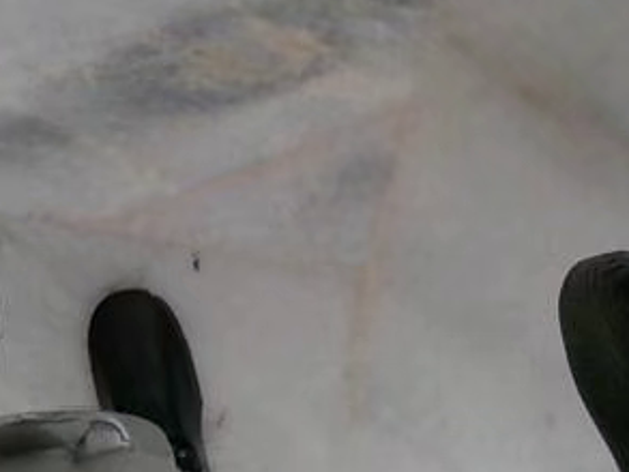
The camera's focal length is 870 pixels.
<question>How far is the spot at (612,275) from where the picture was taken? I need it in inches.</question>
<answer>~3.9 in.</answer>
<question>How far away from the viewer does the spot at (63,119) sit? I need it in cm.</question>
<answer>~61.9 cm.</answer>
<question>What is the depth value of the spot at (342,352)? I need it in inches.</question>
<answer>~25.2 in.</answer>
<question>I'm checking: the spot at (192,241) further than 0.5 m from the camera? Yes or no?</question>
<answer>Yes.</answer>
